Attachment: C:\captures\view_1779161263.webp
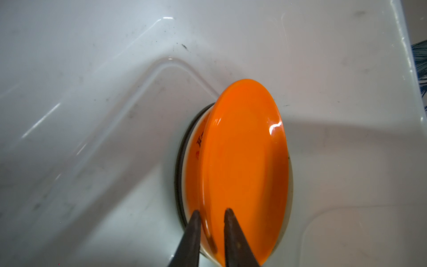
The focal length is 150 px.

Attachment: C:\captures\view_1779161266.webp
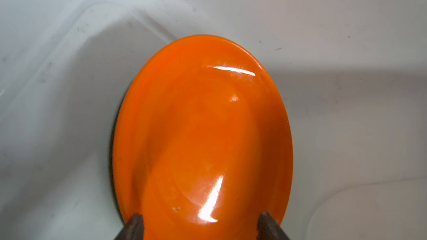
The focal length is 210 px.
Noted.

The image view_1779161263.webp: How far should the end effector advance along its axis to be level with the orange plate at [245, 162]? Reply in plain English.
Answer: It's 5.8 centimeters.
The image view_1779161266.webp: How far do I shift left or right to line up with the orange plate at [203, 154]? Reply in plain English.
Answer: Looks like 0.4 centimeters to the right.
